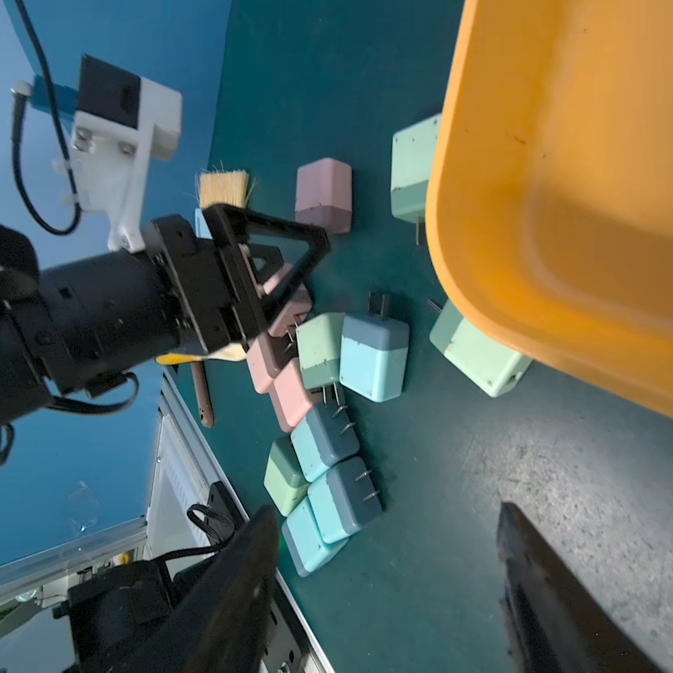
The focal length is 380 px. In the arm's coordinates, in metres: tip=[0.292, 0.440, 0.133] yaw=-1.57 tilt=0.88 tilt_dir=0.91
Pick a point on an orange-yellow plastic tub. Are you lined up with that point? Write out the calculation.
Orange-yellow plastic tub: pixel (672, 197)
Going straight down, the gripper lands at: (562, 441)
Offset right in the image ≈ 0.044 m
Offset up in the image ≈ 0.099 m
Image right, in the arm's axes = (cos(yaw), sin(yaw)) = (cos(-1.57), sin(-1.57)) = (0.001, -1.000)
Image up, in the arm's axes = (-sin(yaw), cos(yaw)) = (1.000, 0.001)
Move = offset right × image right + offset up × image up = 0.044 × (0.001, -1.000) + 0.099 × (1.000, 0.001) = (0.099, -0.044) m
New position = tip + move = (0.292, 0.440) + (0.099, -0.044) = (0.391, 0.396) m
Distance to move = √(0.099² + (-0.044)²) = 0.108 m
Lined up (within 0.02 m)? 0.108 ≥ 0.02, so no
